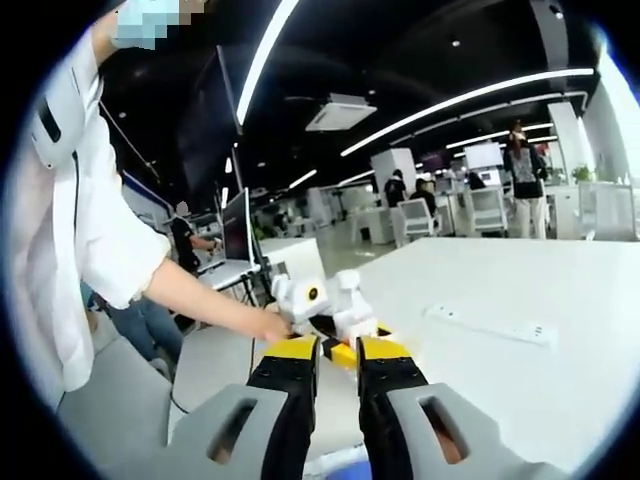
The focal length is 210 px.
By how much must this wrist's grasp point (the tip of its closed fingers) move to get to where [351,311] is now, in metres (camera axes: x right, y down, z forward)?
(0.012, 0.033, 0.140)

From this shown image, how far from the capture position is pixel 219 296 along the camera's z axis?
31.9 centimetres

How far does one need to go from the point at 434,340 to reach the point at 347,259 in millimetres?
3685

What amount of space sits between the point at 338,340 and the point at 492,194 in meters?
2.530

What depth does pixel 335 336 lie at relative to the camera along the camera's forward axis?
11.37 inches

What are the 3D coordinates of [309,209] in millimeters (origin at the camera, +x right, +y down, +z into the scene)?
(-592, -846, 5102)

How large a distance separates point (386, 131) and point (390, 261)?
4309 millimetres

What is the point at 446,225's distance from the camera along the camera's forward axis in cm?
324.8

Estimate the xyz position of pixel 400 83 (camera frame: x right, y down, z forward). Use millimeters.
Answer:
(1027, -2478, 2446)

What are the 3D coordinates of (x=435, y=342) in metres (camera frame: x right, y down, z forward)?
(0.180, 0.174, 0.314)

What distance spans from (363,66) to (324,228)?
3743 millimetres

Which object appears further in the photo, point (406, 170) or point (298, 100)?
point (406, 170)

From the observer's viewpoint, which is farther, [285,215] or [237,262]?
[285,215]

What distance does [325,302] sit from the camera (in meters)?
0.354

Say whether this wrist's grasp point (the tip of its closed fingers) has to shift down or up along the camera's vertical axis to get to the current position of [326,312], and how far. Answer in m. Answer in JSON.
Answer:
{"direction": "down", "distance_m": 0.063}

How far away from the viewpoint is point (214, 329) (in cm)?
56.4

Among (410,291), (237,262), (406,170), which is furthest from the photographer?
(406,170)

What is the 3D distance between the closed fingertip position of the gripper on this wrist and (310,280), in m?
0.211

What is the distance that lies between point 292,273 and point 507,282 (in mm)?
1914

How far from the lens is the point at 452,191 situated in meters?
2.981

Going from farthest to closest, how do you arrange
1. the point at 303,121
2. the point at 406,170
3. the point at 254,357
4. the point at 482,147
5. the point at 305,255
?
the point at 406,170 → the point at 303,121 → the point at 482,147 → the point at 305,255 → the point at 254,357

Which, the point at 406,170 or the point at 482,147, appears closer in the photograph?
the point at 482,147

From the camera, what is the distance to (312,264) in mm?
2199

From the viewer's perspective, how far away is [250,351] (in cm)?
42.2

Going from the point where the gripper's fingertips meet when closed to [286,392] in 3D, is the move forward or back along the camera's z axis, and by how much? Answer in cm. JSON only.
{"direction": "back", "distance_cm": 6.8}

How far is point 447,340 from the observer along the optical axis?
30.7 centimetres

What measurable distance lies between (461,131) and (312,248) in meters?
4.683
